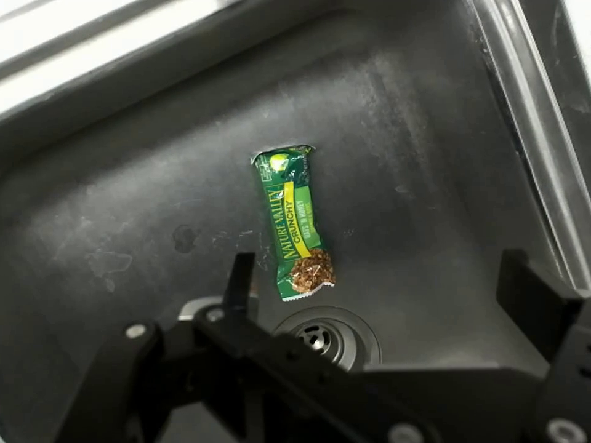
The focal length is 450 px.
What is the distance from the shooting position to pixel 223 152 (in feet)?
1.23

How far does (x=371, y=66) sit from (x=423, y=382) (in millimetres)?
329

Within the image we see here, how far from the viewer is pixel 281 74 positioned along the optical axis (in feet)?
1.21

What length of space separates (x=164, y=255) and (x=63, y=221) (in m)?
0.09

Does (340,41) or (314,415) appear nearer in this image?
(314,415)

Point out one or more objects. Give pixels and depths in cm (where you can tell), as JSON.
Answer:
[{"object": "green oblong packet", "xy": [295, 224], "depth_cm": 36.9}, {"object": "round drain", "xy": [320, 339]}]

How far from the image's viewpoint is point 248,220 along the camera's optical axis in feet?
1.27

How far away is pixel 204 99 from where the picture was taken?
1.190ft

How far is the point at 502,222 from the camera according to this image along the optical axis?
0.34 metres

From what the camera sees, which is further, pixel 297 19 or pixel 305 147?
pixel 305 147

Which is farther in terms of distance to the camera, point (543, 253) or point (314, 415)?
point (543, 253)

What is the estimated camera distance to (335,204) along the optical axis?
1.300ft

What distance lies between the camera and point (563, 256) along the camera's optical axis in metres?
0.29

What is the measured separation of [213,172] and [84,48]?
6.15 inches

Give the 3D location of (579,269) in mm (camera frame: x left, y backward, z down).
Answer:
(-186, -295, 32)

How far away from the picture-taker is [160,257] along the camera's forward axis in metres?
0.38

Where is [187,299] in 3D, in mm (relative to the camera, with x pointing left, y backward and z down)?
(95, -394, 68)

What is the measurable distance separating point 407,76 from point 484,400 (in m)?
0.32
